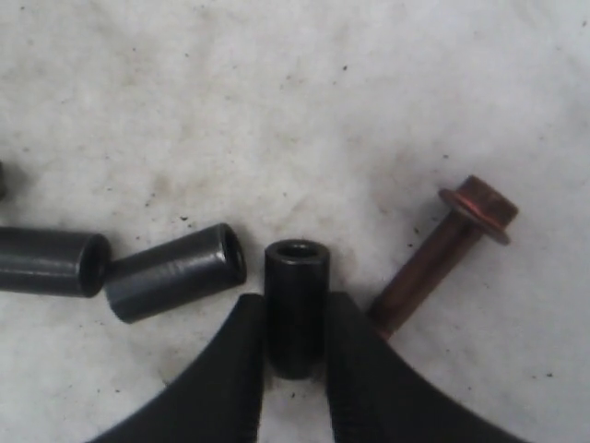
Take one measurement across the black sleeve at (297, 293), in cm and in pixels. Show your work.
Physical size ≈ 3.7 cm
Edges: (297, 239), (297, 378)
Apparent size = 378 − 239 = 139 px
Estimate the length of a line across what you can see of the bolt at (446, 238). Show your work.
Physical size ≈ 3.9 cm
Edges: (384, 288), (501, 195)
Apparent size = √((501 − 384)² + (288 − 195)²) = 149 px
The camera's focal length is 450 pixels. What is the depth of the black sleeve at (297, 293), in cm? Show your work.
Distance from the camera = focal length × physical size / apparent size = 450 × 3.7 / 139 = 12.0 cm
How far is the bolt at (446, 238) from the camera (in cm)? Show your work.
Distance from the camera = focal length × physical size / apparent size = 450 × 3.9 / 149 = 11.8 cm
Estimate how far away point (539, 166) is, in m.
0.122
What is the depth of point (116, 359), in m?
0.139
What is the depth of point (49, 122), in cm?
12.6
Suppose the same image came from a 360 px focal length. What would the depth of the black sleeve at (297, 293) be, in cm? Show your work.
Distance from the camera = focal length × physical size / apparent size = 360 × 3.7 / 139 = 9.6 cm
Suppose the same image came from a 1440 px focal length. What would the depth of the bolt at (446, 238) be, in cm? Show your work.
Distance from the camera = focal length × physical size / apparent size = 1440 × 3.9 / 149 = 37.7 cm
